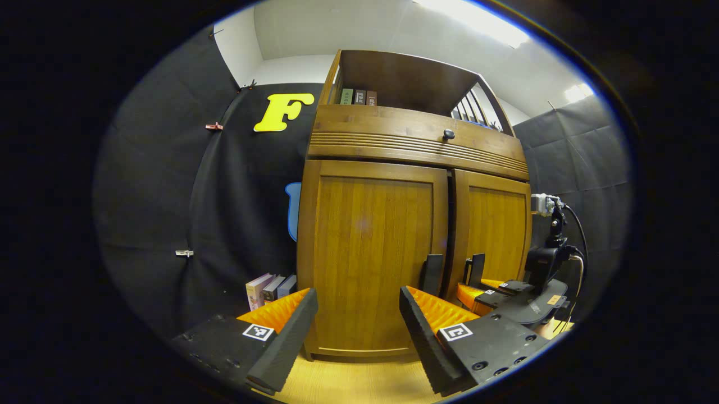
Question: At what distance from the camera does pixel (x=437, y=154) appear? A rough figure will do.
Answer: 33 centimetres

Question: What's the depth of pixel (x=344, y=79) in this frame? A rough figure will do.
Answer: 61 centimetres

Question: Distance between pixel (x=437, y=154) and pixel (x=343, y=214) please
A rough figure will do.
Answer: 24 centimetres

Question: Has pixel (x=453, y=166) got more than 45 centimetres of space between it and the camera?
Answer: nope

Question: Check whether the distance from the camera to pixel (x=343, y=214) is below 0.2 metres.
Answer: nope

